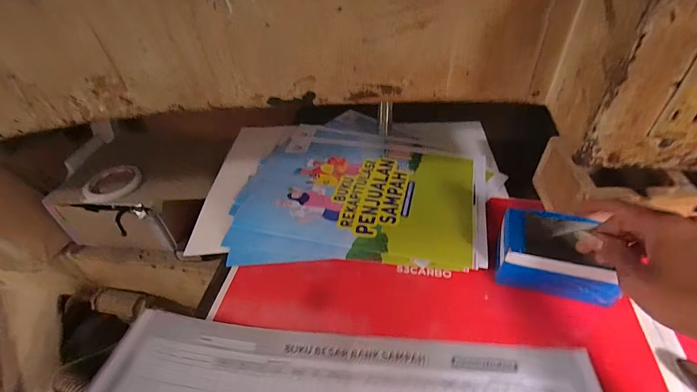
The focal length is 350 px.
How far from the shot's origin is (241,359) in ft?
1.145

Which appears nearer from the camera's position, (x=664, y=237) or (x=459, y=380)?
(x=664, y=237)

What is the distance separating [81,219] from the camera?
0.686 metres

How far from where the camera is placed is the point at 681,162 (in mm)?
257

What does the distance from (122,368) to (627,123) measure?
0.453 meters

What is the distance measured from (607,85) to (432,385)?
284mm

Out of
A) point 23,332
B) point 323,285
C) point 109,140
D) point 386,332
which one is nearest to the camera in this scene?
point 386,332

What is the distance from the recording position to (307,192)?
50.7 cm

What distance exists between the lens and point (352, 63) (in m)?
0.343

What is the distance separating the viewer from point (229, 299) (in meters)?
0.404

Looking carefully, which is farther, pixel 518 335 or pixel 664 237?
pixel 518 335

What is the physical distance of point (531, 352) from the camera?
34.0 cm

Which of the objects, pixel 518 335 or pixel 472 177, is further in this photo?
pixel 472 177

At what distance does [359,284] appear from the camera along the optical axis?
1.348ft

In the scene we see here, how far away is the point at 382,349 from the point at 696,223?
27.5 cm

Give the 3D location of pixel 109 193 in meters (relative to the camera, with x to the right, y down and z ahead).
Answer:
(-0.445, -0.005, 0.650)

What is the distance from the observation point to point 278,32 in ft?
1.092

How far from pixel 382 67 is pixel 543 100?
0.519ft

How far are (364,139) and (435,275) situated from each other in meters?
0.284

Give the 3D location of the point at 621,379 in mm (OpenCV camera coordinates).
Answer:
(253, 170, 324)

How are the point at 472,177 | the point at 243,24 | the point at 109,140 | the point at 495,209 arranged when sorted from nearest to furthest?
the point at 243,24 → the point at 495,209 → the point at 472,177 → the point at 109,140

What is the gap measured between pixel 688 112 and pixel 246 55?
0.360m

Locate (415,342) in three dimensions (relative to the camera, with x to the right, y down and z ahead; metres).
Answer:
(0.068, 0.149, 0.357)
